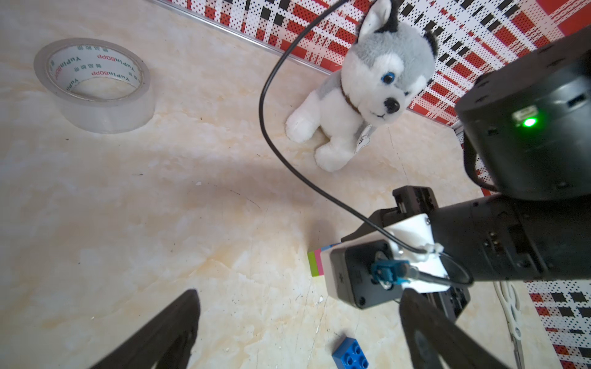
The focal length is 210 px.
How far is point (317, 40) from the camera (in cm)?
50.9
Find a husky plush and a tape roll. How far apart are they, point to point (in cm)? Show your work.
Husky plush: pixel (362, 97), depth ≈ 27.6 cm
Tape roll: pixel (72, 60), depth ≈ 23.9 cm
Gap in the image plane ≈ 34.6 cm
Depth gap = 27.6 − 23.9 = 3.7 cm
Distance = √(gap in the image plane² + depth gap²) = √(34.6² + 3.7²) = 34.8 cm
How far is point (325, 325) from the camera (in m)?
0.276
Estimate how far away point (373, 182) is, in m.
0.433
